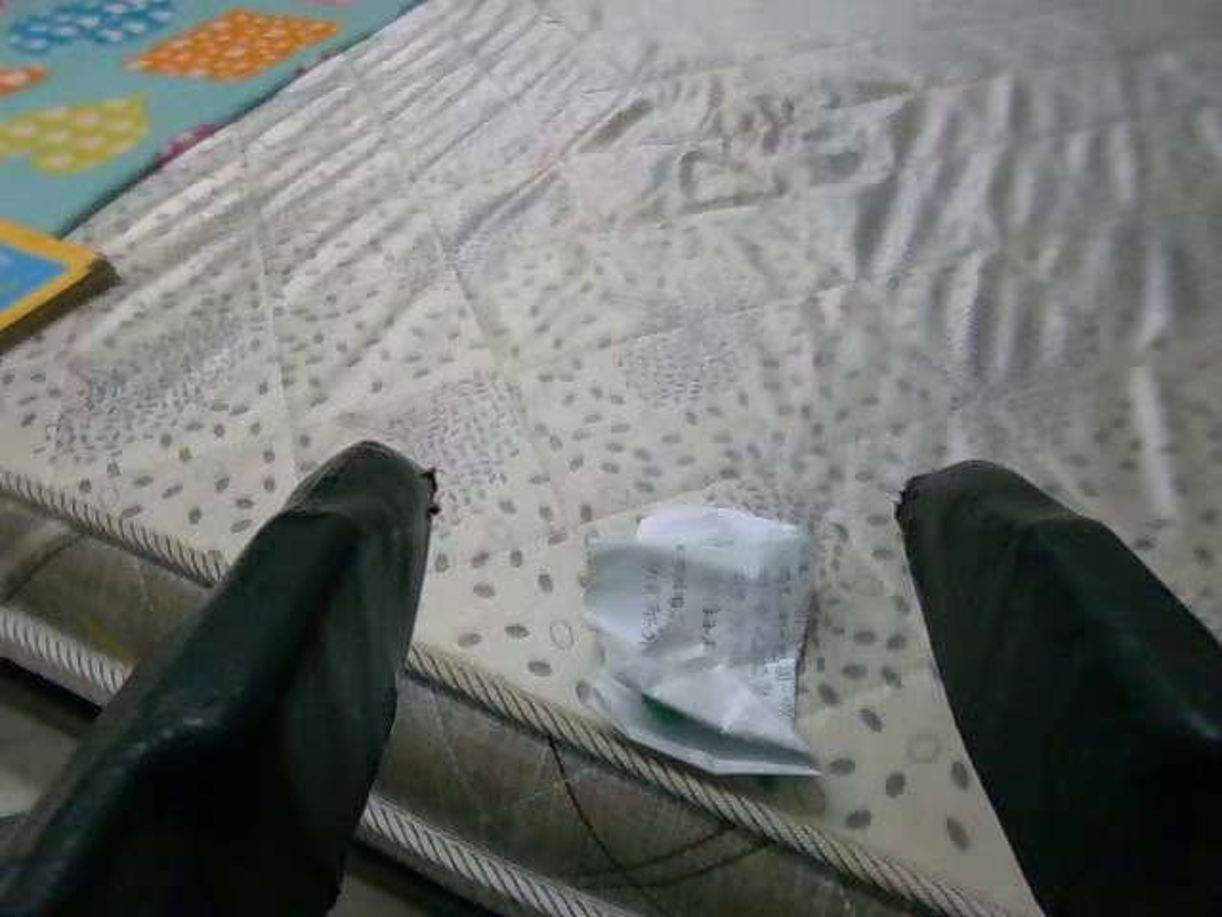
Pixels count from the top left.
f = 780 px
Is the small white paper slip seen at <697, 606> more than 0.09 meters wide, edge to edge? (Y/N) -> N
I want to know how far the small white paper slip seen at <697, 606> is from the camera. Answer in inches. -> 10.1 inches
